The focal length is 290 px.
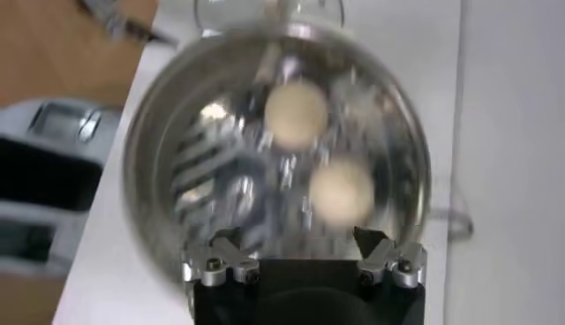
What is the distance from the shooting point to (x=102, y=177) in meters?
0.461

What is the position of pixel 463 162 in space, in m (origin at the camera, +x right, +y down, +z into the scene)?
(0.318, -0.003, 0.513)

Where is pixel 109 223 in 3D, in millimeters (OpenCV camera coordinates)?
(-276, 94, 448)

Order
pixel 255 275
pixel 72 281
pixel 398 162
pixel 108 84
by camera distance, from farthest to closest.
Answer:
pixel 108 84 → pixel 72 281 → pixel 398 162 → pixel 255 275

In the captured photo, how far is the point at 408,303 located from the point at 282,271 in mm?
62

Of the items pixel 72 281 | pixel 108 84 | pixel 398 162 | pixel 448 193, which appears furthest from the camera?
pixel 108 84

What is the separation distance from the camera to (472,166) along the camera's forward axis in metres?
0.495

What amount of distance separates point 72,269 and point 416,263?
0.492m

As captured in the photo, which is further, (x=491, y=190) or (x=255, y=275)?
(x=491, y=190)

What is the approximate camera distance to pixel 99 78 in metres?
1.194

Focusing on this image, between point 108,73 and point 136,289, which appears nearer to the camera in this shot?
point 136,289

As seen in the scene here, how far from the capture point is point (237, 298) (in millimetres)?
133

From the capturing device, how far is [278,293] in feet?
0.443

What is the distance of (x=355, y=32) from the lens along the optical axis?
0.553 m

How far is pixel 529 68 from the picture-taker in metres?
0.482

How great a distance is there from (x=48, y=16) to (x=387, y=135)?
1.554 meters

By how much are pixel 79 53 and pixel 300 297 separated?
1491 millimetres

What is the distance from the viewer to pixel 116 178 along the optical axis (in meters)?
0.464

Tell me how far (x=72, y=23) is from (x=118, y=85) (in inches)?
13.95

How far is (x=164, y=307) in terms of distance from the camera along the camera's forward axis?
43.5 centimetres

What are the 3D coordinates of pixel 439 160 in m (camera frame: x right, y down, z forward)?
(0.283, -0.006, 0.531)

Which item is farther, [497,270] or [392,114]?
[497,270]

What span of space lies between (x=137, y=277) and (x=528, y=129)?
66.0 cm
